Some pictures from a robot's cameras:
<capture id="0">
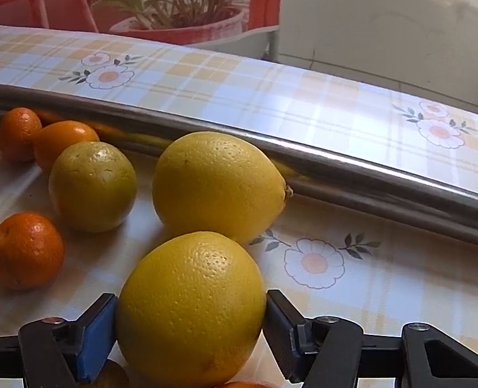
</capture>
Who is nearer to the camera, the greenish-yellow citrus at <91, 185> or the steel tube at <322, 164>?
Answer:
the greenish-yellow citrus
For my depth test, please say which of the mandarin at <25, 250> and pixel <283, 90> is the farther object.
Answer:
pixel <283, 90>
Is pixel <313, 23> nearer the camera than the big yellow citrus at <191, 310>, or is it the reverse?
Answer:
the big yellow citrus at <191, 310>
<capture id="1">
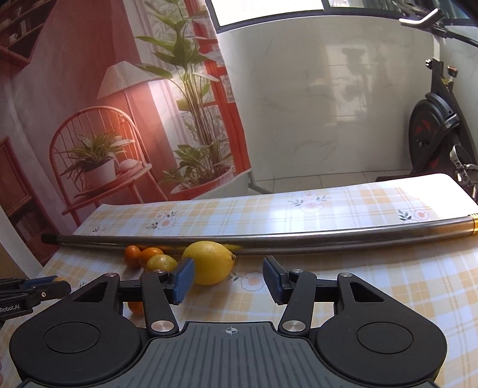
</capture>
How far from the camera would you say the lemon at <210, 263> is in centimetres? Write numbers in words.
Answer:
twenty-five centimetres
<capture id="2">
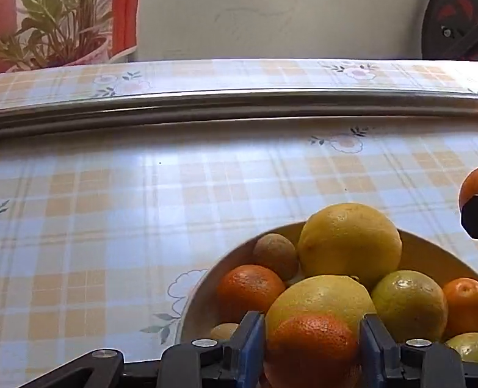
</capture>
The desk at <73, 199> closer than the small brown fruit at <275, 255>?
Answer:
no
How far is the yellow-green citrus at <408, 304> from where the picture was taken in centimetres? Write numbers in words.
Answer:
twenty-two centimetres
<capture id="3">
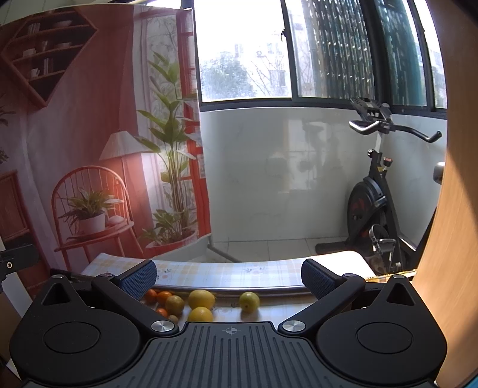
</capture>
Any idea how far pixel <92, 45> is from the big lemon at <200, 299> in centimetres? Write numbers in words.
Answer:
one hundred nineteen centimetres
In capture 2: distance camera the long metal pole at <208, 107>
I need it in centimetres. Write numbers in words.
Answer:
forty-one centimetres
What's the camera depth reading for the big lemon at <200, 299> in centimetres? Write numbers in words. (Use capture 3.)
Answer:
forty-eight centimetres
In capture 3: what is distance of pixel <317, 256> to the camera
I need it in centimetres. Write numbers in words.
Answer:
sixty-seven centimetres
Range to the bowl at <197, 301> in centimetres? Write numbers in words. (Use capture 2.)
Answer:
twenty-four centimetres
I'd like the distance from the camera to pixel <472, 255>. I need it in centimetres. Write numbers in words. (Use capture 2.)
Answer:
thirty-one centimetres
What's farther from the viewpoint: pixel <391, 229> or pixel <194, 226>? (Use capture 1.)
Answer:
pixel <194, 226>
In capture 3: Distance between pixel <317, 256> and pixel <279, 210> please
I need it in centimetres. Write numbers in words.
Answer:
ninety-seven centimetres
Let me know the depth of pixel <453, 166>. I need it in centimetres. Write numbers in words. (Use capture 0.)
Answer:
twenty-seven centimetres
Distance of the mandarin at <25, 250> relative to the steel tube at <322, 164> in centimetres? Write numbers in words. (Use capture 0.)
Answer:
fifteen centimetres
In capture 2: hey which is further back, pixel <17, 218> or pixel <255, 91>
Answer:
pixel <255, 91>
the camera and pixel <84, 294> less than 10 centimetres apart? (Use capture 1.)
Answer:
yes
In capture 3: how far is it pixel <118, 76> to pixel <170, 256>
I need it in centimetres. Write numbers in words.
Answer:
one hundred six centimetres
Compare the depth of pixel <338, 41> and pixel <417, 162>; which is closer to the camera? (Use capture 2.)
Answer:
pixel <417, 162>
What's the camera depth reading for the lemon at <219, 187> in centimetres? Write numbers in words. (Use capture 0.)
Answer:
eighteen centimetres
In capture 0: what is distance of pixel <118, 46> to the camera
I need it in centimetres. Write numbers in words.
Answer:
thirty-eight centimetres
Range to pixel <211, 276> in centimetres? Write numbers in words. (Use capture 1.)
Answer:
twenty-five centimetres
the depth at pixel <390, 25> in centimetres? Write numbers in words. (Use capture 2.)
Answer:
one hundred fifty-six centimetres
